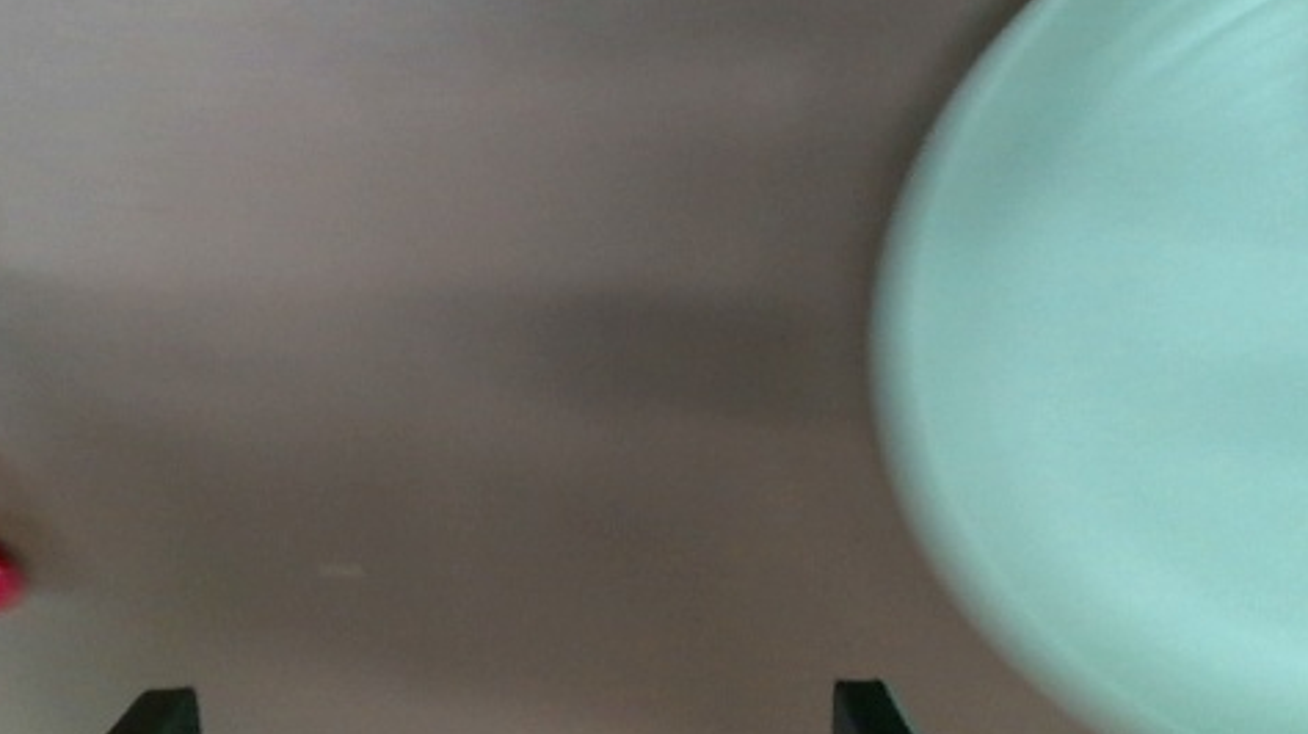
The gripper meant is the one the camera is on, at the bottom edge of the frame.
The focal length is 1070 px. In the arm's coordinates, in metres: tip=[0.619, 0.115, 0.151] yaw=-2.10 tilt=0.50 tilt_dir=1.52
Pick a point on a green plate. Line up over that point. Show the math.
Green plate: pixel (1174, 282)
Going straight down, the gripper lands at: (789, 355)
Gap right in the image ≈ 0.091 m
Gap up in the image ≈ 0.033 m
Image right, in the arm's axes = (cos(yaw), sin(yaw)) = (cos(-2.10), sin(-2.10)) = (-0.505, -0.863)
Image up, in the arm's axes = (-sin(yaw), cos(yaw)) = (0.863, -0.505)
Move = gap right × image right + gap up × image up = 0.091 × (-0.505, -0.863) + 0.033 × (0.863, -0.505) = (-0.017, -0.095) m
Target = tip + move = (0.619, 0.115) + (-0.017, -0.095) = (0.602, 0.020) m
Distance to move = √((-0.017)² + (-0.095)²) = 0.097 m
Lined up to begin with (within 0.02 m)? 0.097 ≥ 0.02, so no
